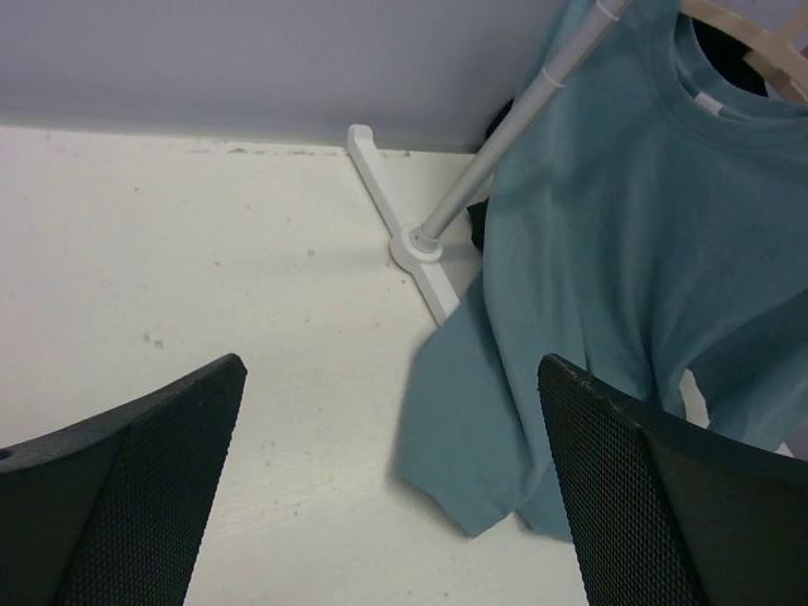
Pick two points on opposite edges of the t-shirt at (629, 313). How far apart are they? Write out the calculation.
Physical size ~ 39.3 cm
Opposite edges: (491, 198), (782, 440)
Size in the image = sqrt((782 - 491)**2 + (440 - 198)**2) = 378 px
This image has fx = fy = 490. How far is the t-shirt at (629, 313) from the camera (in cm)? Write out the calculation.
Distance from the camera = focal length * physical size / size in the image = 490 * 39.3 / 378 = 50.9 cm
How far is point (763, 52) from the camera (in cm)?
54.7
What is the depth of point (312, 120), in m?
0.62
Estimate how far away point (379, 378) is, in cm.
49.1
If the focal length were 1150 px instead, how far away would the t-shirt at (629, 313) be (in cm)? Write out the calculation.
Distance from the camera = focal length * physical size / size in the image = 1150 * 39.3 / 378 = 119.6 cm
